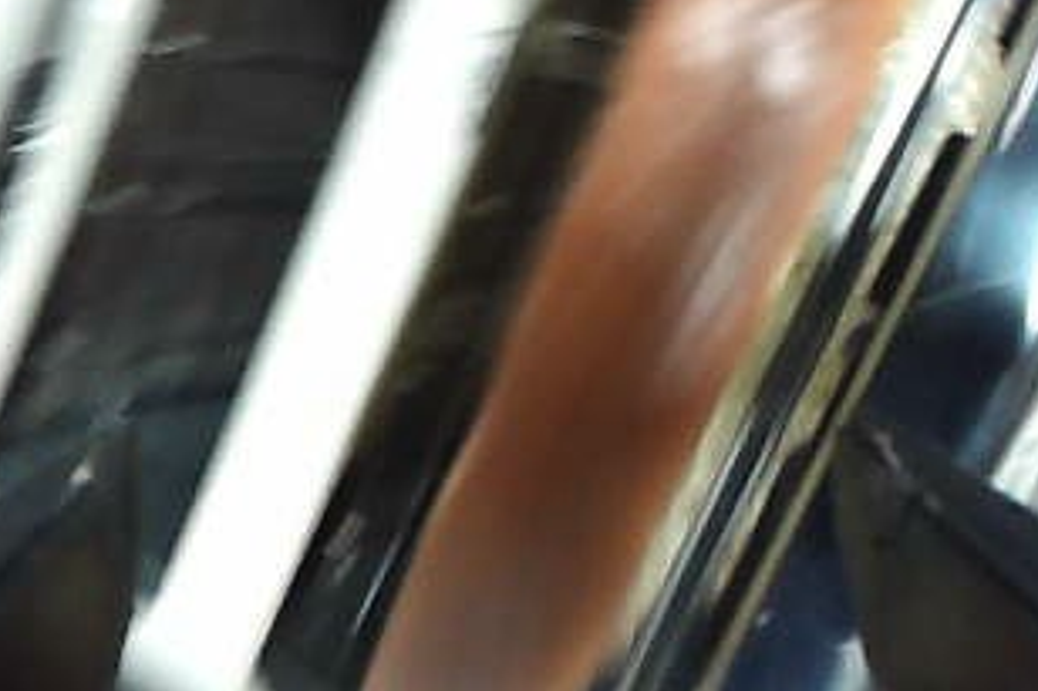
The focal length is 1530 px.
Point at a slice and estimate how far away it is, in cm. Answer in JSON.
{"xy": [685, 257], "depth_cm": 13.7}
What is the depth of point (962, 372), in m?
0.17
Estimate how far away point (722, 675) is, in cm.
17.4
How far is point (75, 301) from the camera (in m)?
0.23
